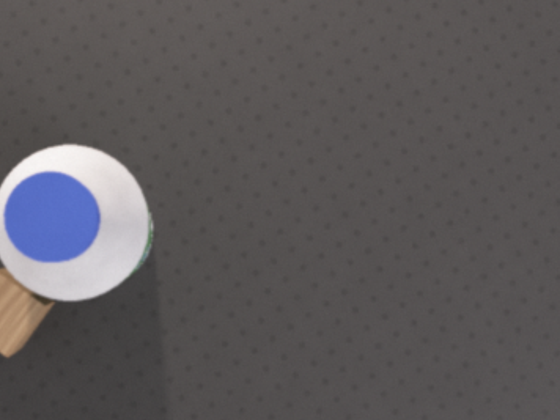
Looking at this photo, what's the depth of the cube at [5, 312]?
(1) 62.6 cm
(2) 123.2 cm
(3) 31.8 cm
=> 3
Looking at this photo, what's the depth of the spot at pixel [472, 27]?
(1) 40.4 cm
(2) 73.4 cm
(3) 133.4 cm
=> 1
Looking at this photo, what's the depth of the bottle at [71, 224]?
(1) 13.1 cm
(2) 20.9 cm
=> 2
Looking at this photo, what's the depth of the spot at pixel [74, 390]?
(1) 35.2 cm
(2) 53.6 cm
=> 1
Looking at this photo, what's the depth of the spot at pixel [58, 279]?
(1) 44.7 cm
(2) 6.6 cm
(3) 23.7 cm
(4) 12.5 cm
=> 3
Looking at this photo, what's the depth of the spot at pixel [279, 261]?
(1) 74.1 cm
(2) 287.7 cm
(3) 37.6 cm
(4) 146.0 cm
=> 3
how far the cube at [5, 312] from the spot at pixel [58, 279]
(1) 3.4 cm
(2) 1.9 cm
(3) 5.9 cm
(4) 10.2 cm
=> 4
